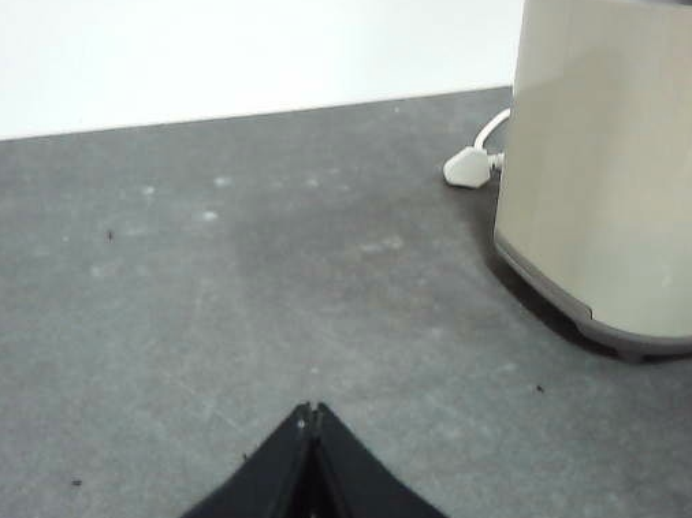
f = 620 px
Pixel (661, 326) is 1.2 inches above the counter.
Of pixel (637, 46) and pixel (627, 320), pixel (627, 320) is lower.
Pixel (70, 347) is 0.0 inches above the counter.
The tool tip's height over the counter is 4.6 inches.
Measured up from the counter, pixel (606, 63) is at 5.7 inches.
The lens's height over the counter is 8.3 inches.
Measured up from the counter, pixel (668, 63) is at 5.9 inches.
